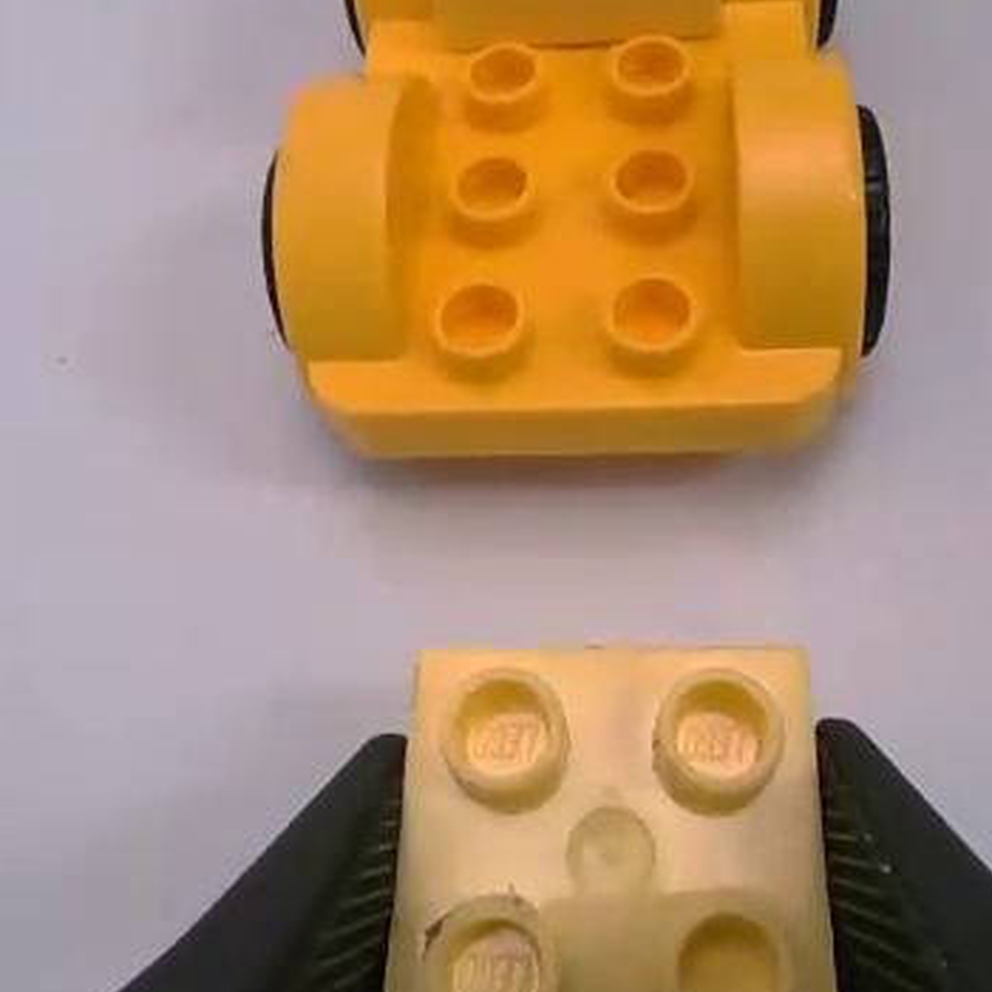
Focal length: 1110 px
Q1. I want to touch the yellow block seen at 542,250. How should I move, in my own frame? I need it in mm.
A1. Left: 7 mm, up: 36 mm, forward: 35 mm

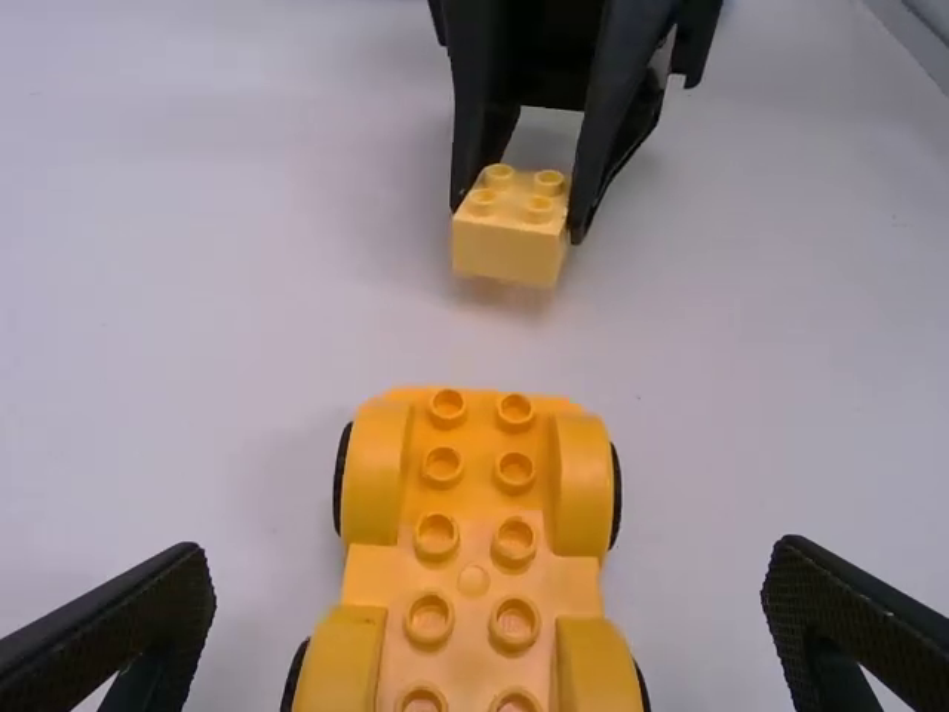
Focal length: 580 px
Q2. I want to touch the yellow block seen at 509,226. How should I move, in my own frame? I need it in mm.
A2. Right: 6 mm, up: 34 mm, forward: 100 mm

